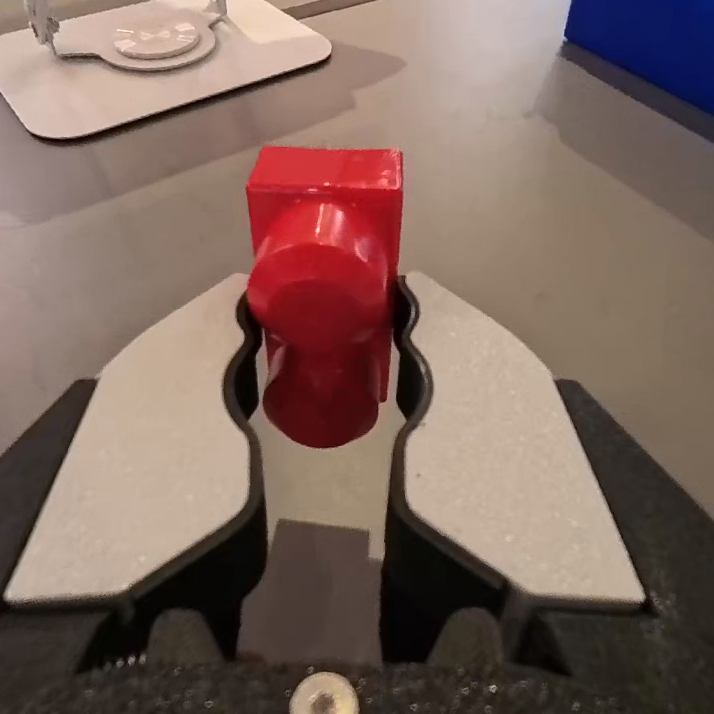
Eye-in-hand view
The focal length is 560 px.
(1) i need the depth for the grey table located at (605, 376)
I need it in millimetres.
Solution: 241 millimetres
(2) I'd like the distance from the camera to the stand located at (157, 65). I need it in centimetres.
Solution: 37.0 centimetres
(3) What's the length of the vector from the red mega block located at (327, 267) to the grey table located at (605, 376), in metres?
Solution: 0.180 metres
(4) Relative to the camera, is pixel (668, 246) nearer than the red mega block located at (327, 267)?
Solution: No
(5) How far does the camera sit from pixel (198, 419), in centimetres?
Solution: 8.5 centimetres
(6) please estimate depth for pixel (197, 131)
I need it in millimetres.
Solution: 339 millimetres
